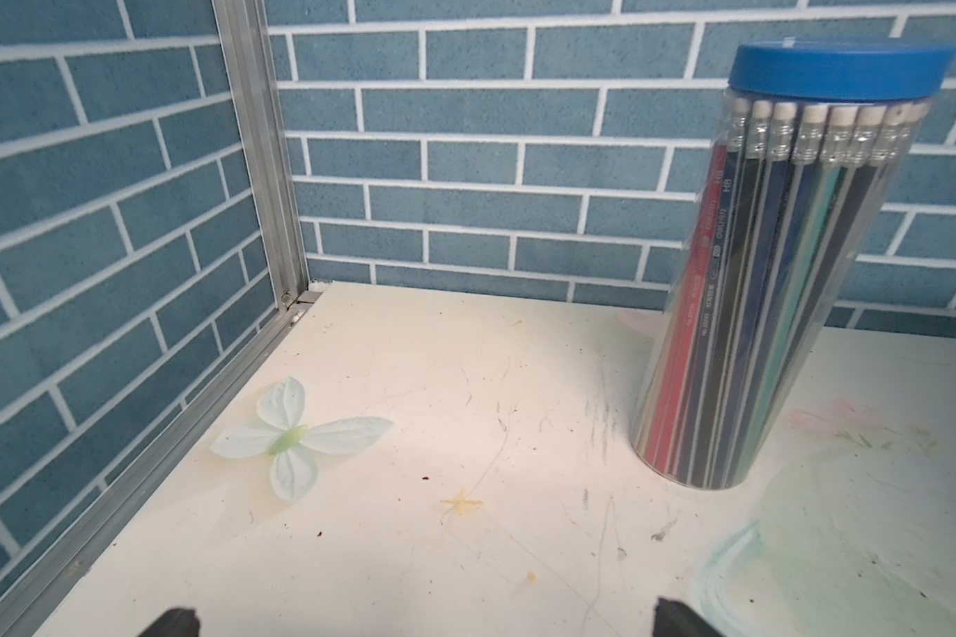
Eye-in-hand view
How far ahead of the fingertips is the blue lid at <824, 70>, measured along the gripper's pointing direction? about 12.6 centimeters
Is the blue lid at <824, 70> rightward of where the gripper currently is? yes
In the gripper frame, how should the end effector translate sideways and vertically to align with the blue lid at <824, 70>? 14.2 centimeters to the right; 9.5 centimeters up
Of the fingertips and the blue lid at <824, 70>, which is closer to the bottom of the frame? the fingertips
